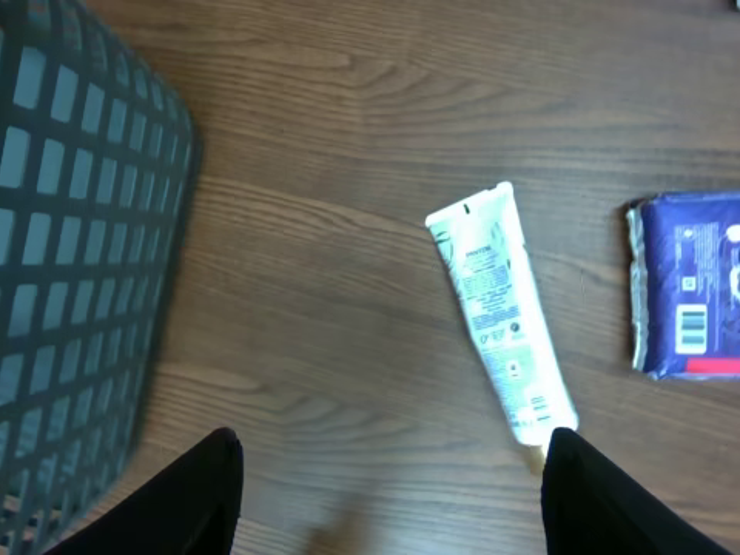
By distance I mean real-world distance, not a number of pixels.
the spot at pixel (97, 242) to the spot at pixel (412, 228) dist = 23 cm
the spot at pixel (121, 361) to the spot at pixel (719, 119) dist = 48 cm
the spot at pixel (404, 90) to the spot at pixel (541, 383) dist = 25 cm
distant one of the spot at pixel (537, 219), the spot at pixel (97, 242) = the spot at pixel (537, 219)
